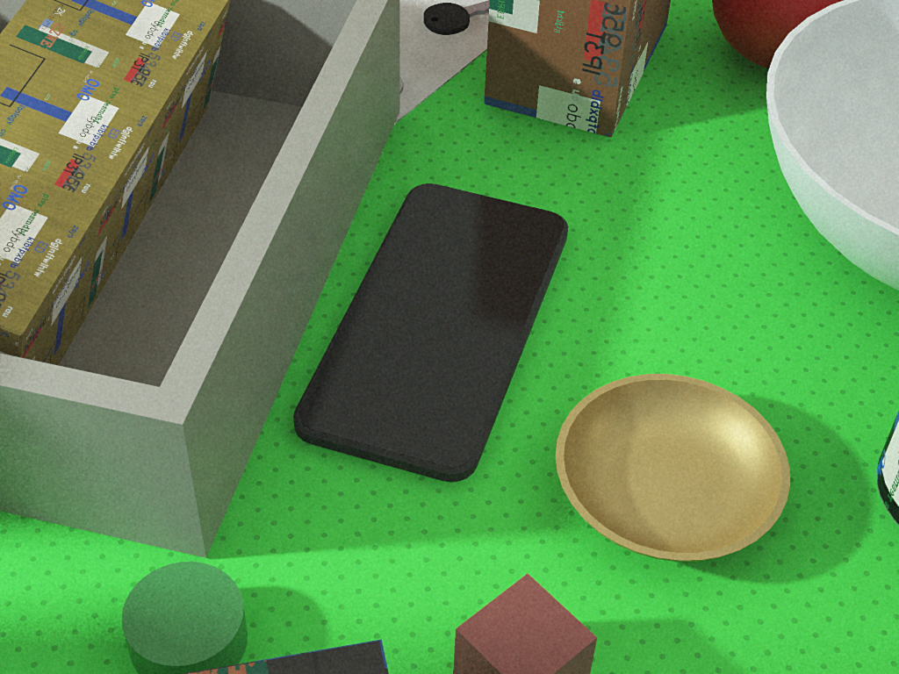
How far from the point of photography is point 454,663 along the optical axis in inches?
18.52

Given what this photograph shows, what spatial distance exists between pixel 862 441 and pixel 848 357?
1.72 inches

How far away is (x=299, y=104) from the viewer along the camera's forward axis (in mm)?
674

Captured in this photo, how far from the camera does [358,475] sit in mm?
535

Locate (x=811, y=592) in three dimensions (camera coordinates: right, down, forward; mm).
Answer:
(128, 90, 505)

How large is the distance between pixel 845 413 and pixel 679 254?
104 millimetres

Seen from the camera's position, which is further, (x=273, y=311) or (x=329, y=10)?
(x=329, y=10)

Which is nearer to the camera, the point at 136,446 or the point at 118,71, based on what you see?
the point at 136,446

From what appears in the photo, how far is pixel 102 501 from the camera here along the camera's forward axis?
1.629 ft

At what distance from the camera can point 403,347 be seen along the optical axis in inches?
22.34

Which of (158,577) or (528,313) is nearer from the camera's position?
(158,577)

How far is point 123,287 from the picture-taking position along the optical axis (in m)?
0.591

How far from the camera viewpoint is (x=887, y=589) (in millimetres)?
507

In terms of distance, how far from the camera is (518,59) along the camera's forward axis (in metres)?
0.657

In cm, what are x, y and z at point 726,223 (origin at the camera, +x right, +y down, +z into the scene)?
(12.2, -5.0, 63.3)

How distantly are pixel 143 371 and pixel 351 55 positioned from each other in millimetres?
153

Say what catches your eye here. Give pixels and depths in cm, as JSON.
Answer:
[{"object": "key", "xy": [451, 17], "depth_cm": 72.5}, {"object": "phone", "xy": [434, 333], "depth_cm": 57.3}]

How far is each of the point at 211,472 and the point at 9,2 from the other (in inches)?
11.76
